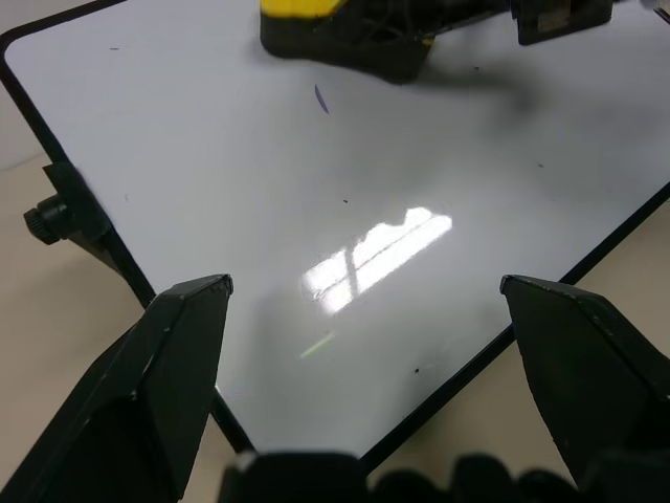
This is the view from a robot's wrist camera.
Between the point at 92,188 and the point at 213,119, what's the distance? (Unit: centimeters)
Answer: Straight line: 4.7 centimeters.
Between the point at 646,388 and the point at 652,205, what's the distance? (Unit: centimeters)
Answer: Straight line: 12.1 centimeters.
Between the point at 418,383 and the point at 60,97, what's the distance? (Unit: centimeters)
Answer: Straight line: 15.4 centimeters.
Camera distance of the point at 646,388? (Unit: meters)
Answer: Maybe 0.060 meters.
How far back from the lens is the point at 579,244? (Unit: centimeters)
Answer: I'd say 14.2 centimeters.
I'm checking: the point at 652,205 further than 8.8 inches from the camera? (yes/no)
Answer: No
